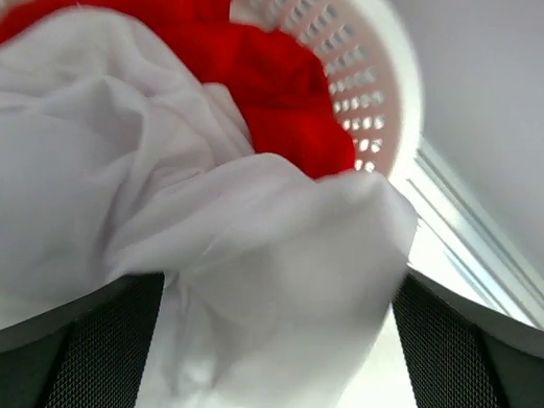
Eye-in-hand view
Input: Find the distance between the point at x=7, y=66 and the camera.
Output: 154 millimetres
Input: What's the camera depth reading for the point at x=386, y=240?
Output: 126 millimetres
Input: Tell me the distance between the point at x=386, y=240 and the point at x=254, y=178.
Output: 47 millimetres
